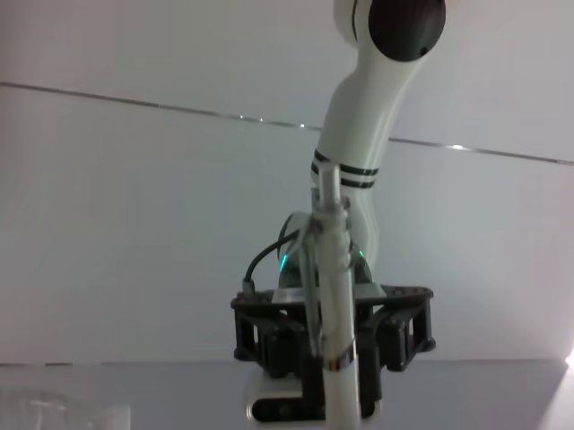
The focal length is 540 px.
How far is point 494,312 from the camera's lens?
1.023 metres

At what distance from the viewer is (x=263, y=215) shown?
838 millimetres

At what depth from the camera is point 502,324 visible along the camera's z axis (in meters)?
1.039

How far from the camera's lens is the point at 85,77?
27.56 inches

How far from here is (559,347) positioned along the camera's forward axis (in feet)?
3.609

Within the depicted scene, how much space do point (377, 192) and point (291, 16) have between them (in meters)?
0.299

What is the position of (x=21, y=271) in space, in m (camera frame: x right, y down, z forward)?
(-0.378, 0.078, 0.765)

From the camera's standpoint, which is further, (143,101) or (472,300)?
(472,300)

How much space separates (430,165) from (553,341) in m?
0.492

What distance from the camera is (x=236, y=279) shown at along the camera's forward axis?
0.863 metres

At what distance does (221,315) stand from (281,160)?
0.890 feet

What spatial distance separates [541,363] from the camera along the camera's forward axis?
1066mm

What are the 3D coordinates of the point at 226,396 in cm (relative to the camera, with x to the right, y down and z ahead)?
(-10.0, 27.2, 82.4)

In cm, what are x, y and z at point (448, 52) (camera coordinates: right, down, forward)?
(23.1, -24.4, 81.2)

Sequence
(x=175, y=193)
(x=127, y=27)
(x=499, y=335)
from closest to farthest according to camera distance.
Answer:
(x=127, y=27) → (x=175, y=193) → (x=499, y=335)

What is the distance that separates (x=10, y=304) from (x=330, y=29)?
594 millimetres

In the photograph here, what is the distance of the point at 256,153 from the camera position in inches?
31.54

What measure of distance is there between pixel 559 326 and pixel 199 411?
724 millimetres

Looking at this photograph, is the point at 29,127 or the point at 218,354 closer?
the point at 29,127

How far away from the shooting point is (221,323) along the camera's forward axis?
0.884 m

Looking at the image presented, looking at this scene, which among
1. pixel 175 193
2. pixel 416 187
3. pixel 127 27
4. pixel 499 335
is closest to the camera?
pixel 127 27

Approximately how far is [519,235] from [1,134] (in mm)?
833

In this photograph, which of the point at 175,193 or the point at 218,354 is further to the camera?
the point at 218,354
